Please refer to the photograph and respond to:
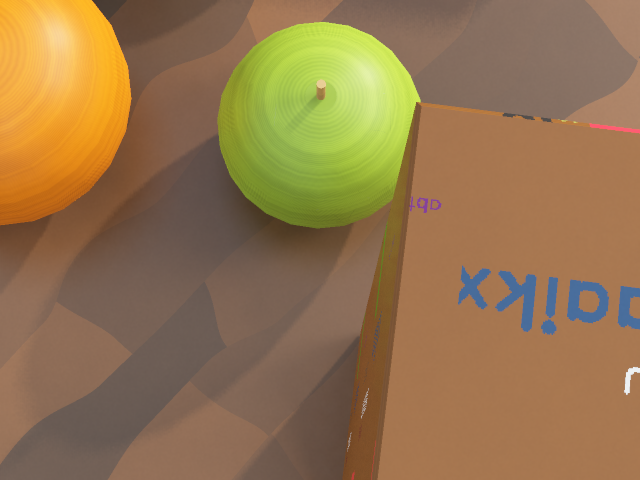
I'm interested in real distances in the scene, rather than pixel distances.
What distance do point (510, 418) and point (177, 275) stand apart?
24.6cm

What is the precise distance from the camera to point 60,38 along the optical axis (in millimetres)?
365

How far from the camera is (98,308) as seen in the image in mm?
415

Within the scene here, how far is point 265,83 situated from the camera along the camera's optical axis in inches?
14.81

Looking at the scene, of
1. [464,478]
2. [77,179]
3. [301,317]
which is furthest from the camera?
[301,317]

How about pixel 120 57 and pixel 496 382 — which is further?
pixel 120 57

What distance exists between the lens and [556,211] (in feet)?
0.618

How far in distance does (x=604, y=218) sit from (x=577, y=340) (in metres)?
0.018

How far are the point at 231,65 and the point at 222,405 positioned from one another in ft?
0.361

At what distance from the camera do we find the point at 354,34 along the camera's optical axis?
1.266 ft

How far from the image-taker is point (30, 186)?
37.1 cm

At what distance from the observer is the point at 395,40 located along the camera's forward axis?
435mm

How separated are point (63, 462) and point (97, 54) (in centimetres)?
12.5

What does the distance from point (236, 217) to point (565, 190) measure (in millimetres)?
241

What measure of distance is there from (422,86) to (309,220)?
0.235ft

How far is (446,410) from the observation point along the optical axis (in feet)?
0.598

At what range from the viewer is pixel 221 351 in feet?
1.354

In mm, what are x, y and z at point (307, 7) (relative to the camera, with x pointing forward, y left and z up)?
(437, 4, 76)

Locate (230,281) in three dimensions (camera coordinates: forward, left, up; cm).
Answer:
(41.8, 2.8, -1.3)

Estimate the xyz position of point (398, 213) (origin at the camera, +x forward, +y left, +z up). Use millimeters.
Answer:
(208, -12, 4)

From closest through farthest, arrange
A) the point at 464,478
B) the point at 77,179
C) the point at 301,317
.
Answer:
the point at 464,478, the point at 77,179, the point at 301,317

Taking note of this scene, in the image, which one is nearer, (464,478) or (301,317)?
(464,478)
